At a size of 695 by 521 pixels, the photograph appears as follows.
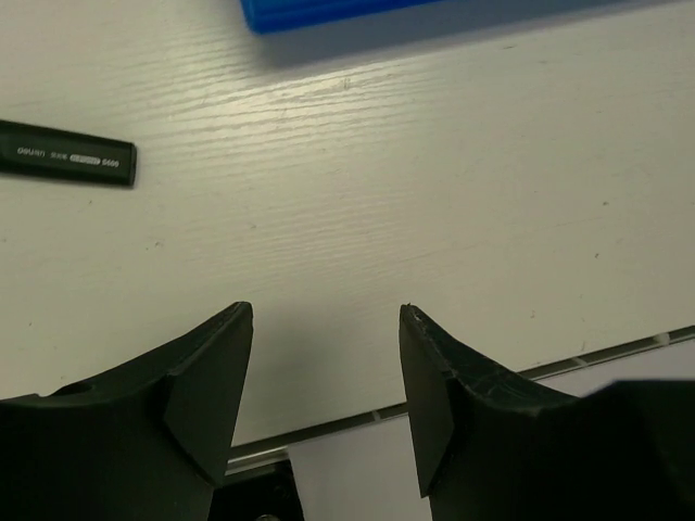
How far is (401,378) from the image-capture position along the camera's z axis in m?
0.28

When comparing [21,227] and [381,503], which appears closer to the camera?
[21,227]

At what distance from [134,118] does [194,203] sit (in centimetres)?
5.6

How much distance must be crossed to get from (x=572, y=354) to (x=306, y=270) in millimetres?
195

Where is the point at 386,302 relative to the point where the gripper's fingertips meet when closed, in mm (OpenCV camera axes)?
(35, 7, 120)

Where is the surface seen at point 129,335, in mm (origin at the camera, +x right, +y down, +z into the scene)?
(-123, 42, 249)

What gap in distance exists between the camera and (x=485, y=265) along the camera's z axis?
27.6cm

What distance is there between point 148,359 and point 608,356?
31.3 cm

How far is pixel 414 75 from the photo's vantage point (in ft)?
0.82

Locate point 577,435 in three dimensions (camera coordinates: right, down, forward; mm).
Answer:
(24, 17, 43)

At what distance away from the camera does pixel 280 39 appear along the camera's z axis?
0.24m

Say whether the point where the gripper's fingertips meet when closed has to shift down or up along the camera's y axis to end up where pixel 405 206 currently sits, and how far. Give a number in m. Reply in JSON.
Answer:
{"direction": "up", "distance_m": 0.052}

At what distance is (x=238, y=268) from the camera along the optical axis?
253 mm

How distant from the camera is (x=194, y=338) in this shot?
10.7 cm

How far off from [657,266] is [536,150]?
124 mm

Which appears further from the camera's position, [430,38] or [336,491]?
[336,491]

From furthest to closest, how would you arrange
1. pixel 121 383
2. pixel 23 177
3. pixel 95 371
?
pixel 95 371
pixel 23 177
pixel 121 383

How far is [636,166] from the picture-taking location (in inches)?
11.06

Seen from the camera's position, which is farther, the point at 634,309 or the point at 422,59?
the point at 634,309

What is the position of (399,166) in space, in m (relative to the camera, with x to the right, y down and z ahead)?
(0.036, -0.059, 0.258)

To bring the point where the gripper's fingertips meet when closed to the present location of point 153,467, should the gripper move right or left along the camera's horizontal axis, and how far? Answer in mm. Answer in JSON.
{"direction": "left", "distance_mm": 27}

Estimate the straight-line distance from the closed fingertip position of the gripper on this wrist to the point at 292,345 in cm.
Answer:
12.2

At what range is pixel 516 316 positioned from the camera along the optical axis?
0.28 metres

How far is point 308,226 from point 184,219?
2.84 inches

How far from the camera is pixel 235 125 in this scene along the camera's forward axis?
241mm

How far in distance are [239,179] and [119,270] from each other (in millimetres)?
86

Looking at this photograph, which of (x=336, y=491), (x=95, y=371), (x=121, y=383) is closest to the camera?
(x=121, y=383)
